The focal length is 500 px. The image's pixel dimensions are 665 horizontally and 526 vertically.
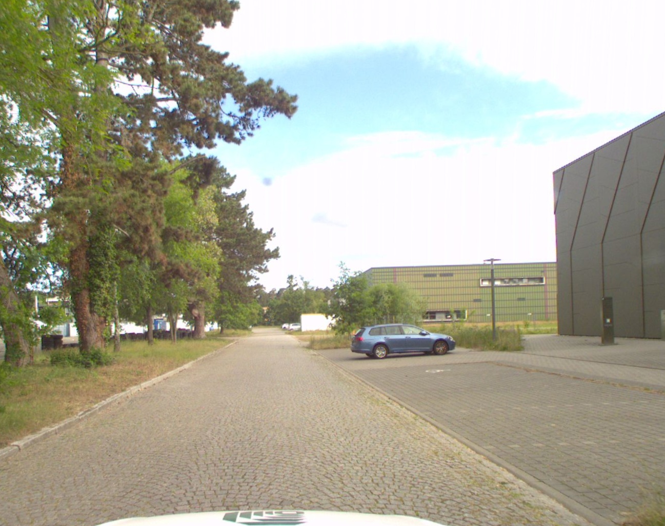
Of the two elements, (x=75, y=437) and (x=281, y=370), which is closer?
(x=75, y=437)

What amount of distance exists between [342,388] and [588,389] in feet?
17.0

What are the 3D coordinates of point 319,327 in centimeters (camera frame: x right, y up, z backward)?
(-233, -903, -7008)

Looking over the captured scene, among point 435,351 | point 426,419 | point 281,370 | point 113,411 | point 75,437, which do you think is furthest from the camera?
point 435,351

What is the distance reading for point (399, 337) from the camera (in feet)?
72.3

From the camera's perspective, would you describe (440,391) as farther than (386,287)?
No

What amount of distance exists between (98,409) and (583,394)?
9.66 m

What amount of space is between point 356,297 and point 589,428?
25452 mm

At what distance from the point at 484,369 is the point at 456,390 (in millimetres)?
4604

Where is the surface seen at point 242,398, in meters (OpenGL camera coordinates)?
(-1.94, -2.81, -10.06)

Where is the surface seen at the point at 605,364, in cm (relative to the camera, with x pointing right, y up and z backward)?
(782, -301, -1574)

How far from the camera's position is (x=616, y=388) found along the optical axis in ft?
36.8

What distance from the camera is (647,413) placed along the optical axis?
338 inches

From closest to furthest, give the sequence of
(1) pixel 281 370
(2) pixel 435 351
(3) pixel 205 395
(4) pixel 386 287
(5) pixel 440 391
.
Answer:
(3) pixel 205 395 < (5) pixel 440 391 < (1) pixel 281 370 < (2) pixel 435 351 < (4) pixel 386 287

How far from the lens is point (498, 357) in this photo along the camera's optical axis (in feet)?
63.3

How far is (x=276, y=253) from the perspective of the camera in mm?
46192

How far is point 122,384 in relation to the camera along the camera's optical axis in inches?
459

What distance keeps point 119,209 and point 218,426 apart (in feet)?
21.6

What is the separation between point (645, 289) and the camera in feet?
84.8

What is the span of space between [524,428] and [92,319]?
42.1 ft

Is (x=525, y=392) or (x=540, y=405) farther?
(x=525, y=392)

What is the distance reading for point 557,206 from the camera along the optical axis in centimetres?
3330

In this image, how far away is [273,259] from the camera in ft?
148
